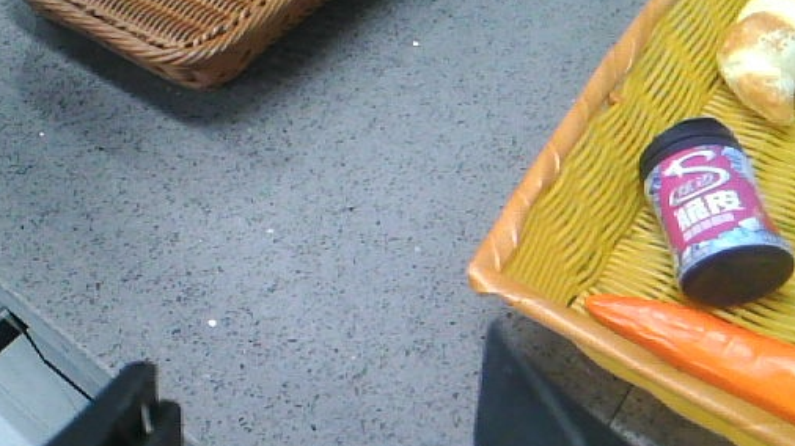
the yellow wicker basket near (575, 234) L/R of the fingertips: right
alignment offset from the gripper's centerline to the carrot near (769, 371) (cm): 18 right, 10 down
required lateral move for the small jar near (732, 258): right
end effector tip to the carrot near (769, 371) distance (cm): 26
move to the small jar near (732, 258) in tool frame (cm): 18 right, 7 down, 21 forward
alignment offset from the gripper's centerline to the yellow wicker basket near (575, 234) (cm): 12 right, 7 down
